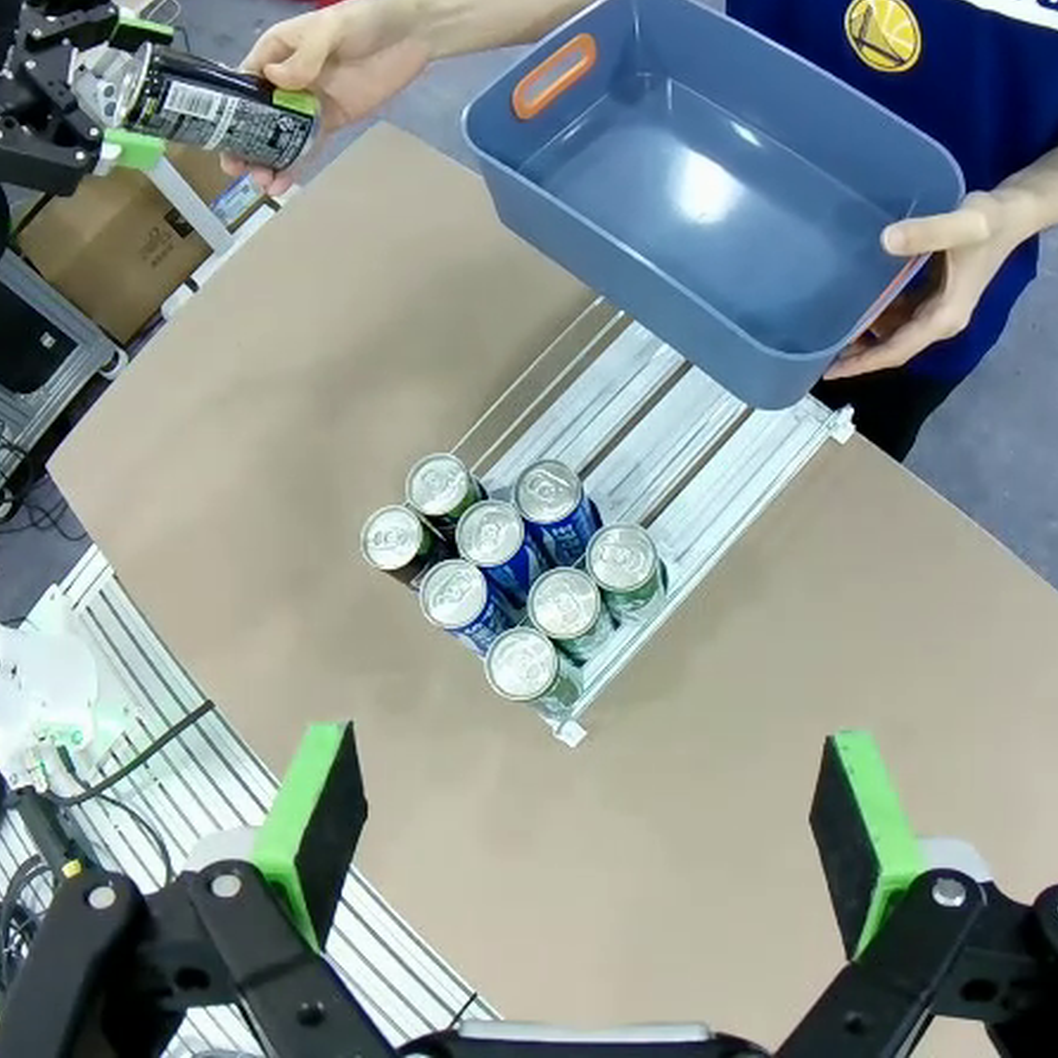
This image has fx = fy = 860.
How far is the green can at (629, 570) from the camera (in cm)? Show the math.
Physical size ≈ 4.9 cm
Endpoints: (597, 587), (659, 556)
Size in the image = √((659 − 597)² + (587 − 556)²) = 69 px
Depth = focal length × physical size ÷ size in the image = 860 × 4.9 ÷ 69 = 61.1 cm
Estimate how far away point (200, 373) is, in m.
0.89
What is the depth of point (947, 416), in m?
1.67
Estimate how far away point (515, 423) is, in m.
0.81
